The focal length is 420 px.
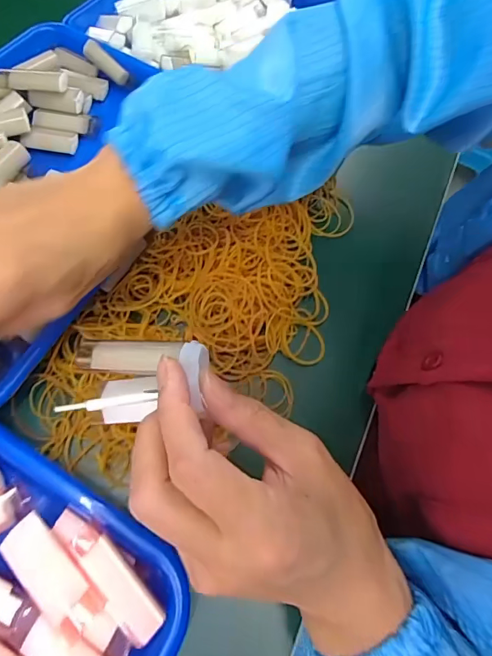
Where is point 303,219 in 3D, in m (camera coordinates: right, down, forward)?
(0.047, -0.099, 0.360)

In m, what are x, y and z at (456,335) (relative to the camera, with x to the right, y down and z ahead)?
(0.105, -0.002, 0.238)

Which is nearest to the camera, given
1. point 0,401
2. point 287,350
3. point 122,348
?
point 122,348

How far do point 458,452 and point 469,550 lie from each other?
3.7 centimetres

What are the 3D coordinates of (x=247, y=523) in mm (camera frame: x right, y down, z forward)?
(-2, 69, 180)

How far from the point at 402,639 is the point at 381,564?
28 mm

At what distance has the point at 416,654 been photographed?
0.223 metres

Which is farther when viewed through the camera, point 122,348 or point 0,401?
point 0,401

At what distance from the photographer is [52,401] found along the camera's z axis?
0.954ft

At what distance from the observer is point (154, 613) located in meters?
0.242

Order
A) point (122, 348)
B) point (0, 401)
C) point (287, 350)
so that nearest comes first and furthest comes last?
point (122, 348)
point (0, 401)
point (287, 350)

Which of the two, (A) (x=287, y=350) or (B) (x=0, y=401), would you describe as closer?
(B) (x=0, y=401)

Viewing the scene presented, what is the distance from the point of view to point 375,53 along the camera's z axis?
0.750 feet

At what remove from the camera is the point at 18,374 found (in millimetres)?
275

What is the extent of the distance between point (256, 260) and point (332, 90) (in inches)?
5.41

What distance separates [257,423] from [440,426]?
90 millimetres

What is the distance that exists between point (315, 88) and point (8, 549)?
0.303 metres

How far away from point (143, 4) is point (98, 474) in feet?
1.467

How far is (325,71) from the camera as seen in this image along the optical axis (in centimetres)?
22.3

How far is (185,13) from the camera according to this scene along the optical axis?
0.386 metres

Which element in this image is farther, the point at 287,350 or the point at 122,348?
the point at 287,350

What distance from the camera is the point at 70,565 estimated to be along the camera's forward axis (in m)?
0.244

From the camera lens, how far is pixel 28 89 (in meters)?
0.320
